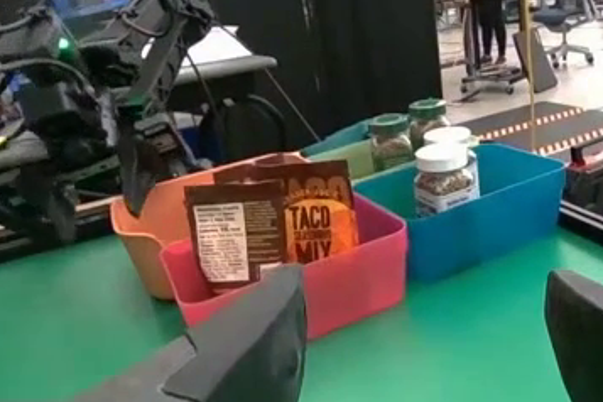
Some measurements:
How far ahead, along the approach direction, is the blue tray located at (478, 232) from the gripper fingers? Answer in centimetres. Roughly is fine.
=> Around 35 cm forward.
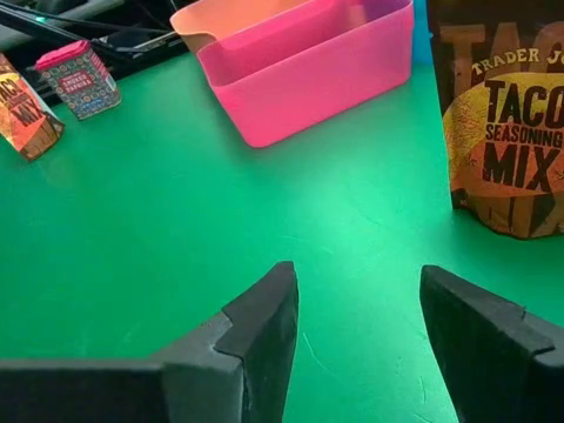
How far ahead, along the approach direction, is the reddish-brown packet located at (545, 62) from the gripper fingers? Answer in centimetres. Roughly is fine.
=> Around 6 cm forward.
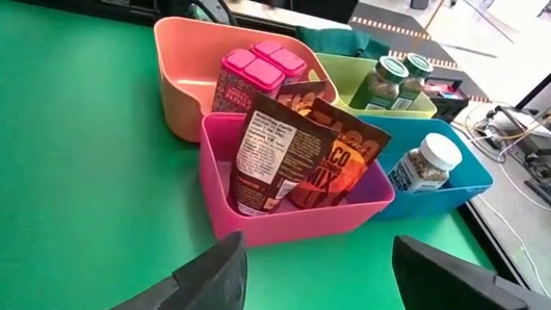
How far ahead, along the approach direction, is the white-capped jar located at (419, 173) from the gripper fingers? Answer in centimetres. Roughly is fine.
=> Around 26 cm forward.
